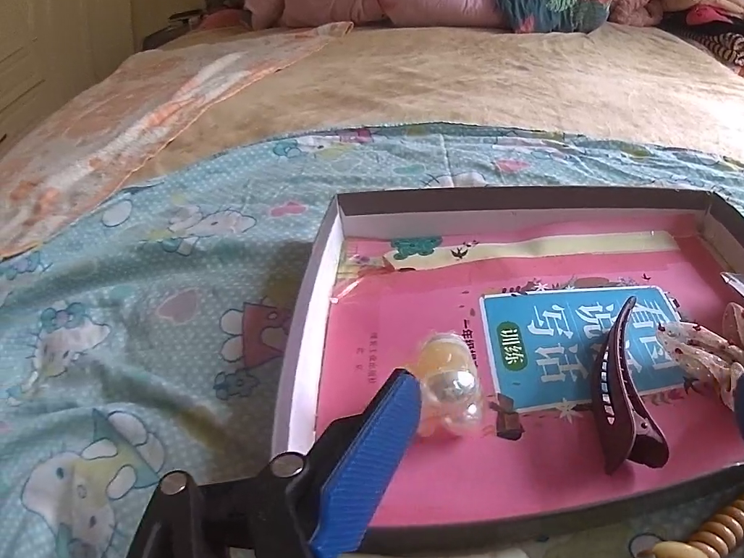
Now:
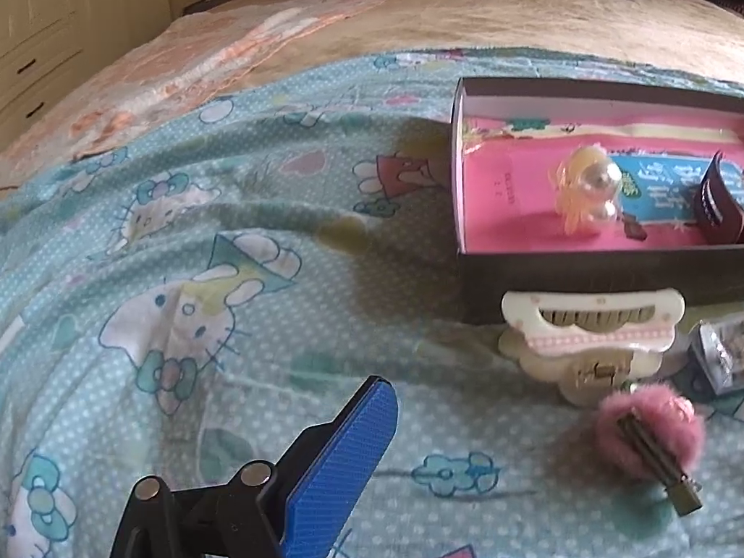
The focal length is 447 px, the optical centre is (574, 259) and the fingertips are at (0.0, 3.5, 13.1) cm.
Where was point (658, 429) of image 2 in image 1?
out of view
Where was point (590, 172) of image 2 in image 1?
[435, 382]
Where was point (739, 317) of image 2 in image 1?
out of view
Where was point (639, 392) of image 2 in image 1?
out of view
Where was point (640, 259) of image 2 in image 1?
[483, 525]
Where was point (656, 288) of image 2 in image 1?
[503, 545]
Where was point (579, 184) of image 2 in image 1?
[426, 392]
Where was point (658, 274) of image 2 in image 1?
[513, 522]
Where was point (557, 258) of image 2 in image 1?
[383, 530]
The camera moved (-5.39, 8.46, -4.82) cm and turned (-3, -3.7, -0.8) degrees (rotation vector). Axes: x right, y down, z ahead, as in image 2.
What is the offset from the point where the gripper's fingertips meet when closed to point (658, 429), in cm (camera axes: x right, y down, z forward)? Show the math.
In image 1: out of view, so can't triangulate
Estimated depth ≈ 13.8 cm
Right of the camera ≈ 2.8 cm
Down from the camera ≈ 5.6 cm
Offset = (right, down, depth) - fingertips = (2.8, 5.6, 13.8) - (0.0, 3.5, 13.1) = (2.8, 2.1, 0.7) cm
Would the fingertips close on that exact spot? no
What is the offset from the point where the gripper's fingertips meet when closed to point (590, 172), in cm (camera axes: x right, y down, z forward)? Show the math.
In image 1: (435, 382)
Lens distortion: small
Without the rotation = (435, 382) rotated by (3, 3.7, 0.8) degrees = (466, 354)
Shift in y = 354 - 172 = 182 px
Pixels from centre = 354 - 259 = 95 px
Depth = (focal length · move down - pixels from centre · move ahead) / shift = (447 · 8.46 - 95 · (-4.82)) / 182 = (3781.62 - (-457.9)) / 182 = 4239.52 / 182 = 23.3 cm
Right of the camera = (x - centre x) · depth / focal length = (590 - 574) · 23.3 / 447 = 0.8 cm
Down from the camera = (y - centre y) · depth / focal length = (172 - 259) · 23.3 / 447 = -4.5 cm
Offset = (right, down, depth) - fingertips = (0.8, -4.5, 23.3) - (0.0, 3.5, 13.1) = (0.8, -8.0, 10.2) cm
Would the fingertips close on that exact spot? no
